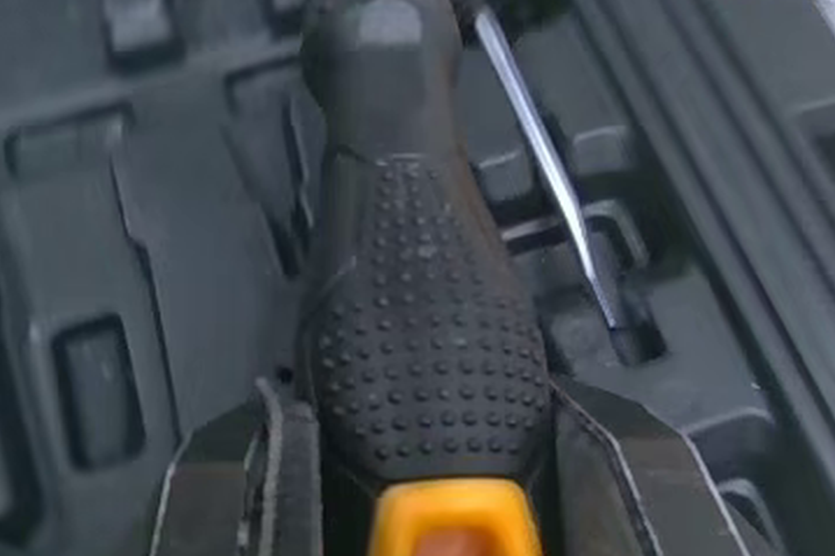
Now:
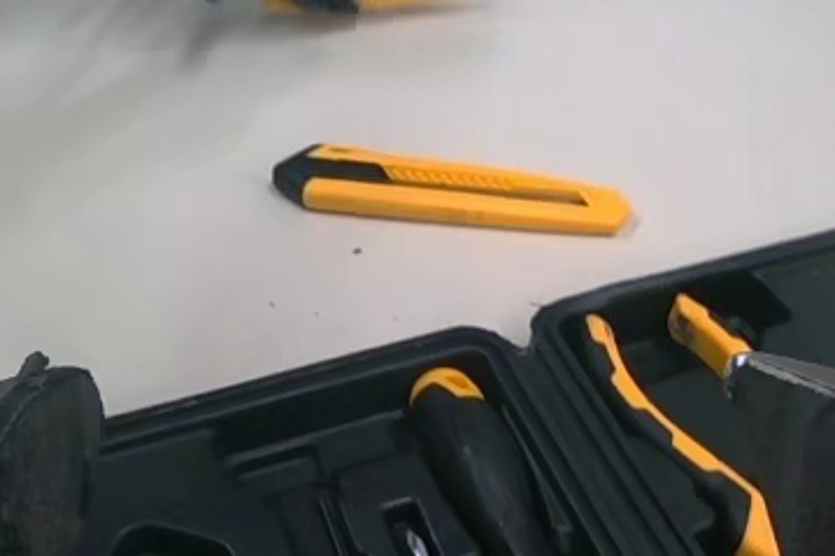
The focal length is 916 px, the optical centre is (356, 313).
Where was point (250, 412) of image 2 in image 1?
out of view
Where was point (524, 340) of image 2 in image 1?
out of view
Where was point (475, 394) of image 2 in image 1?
out of view
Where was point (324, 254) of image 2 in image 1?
out of view
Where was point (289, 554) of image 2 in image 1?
out of view
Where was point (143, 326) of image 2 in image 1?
out of view
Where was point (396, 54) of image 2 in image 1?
out of view
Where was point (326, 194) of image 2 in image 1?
out of view
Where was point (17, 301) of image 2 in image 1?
out of view
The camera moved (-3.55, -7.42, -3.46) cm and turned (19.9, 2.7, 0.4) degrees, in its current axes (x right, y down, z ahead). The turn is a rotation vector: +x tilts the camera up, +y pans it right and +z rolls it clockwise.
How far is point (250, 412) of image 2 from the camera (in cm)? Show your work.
Same point in image 1: out of view, so can't triangulate
Depth by eye ~ 28.1 cm
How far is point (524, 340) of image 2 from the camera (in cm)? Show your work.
Same point in image 1: out of view, so can't triangulate
Depth by eye ~ 33.1 cm
